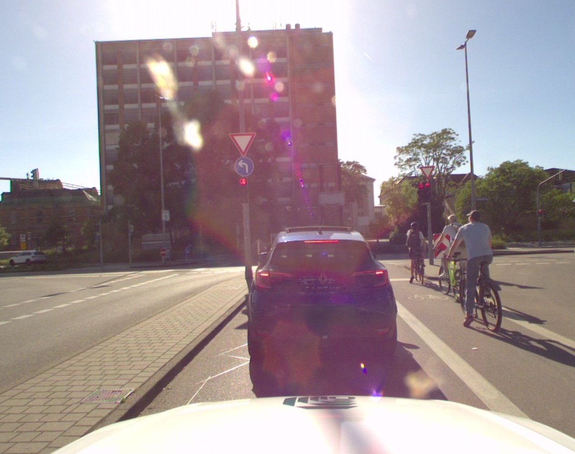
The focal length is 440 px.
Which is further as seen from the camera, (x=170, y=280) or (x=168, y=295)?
(x=170, y=280)

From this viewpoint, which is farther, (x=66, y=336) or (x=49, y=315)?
(x=49, y=315)

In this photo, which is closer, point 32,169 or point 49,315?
point 49,315

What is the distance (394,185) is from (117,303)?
71437mm

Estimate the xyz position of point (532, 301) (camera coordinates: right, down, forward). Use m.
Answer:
(5.05, 1.50, 8.80)

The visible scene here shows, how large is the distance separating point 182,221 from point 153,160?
7578mm

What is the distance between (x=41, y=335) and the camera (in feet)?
24.6

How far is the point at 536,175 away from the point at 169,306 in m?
40.4

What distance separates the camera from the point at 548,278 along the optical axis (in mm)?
12243

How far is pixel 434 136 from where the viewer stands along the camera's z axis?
66046 millimetres

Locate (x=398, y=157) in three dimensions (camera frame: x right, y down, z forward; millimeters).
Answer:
(17523, -10704, 68259)

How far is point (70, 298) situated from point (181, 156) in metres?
39.4

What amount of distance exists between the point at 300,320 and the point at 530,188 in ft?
136

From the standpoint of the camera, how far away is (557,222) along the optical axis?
47.8 m

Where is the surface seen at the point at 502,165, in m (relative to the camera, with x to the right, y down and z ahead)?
(22.01, -6.16, 44.00)

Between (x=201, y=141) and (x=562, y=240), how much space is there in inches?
1541

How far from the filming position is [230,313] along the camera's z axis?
25.9 ft

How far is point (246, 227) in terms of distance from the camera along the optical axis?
175ft

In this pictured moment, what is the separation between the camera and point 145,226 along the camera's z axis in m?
48.2

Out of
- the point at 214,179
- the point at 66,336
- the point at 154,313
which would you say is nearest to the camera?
the point at 66,336

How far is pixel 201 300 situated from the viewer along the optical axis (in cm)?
948

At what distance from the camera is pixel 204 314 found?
780 centimetres

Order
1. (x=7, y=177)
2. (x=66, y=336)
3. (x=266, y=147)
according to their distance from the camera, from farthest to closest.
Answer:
1. (x=266, y=147)
2. (x=7, y=177)
3. (x=66, y=336)
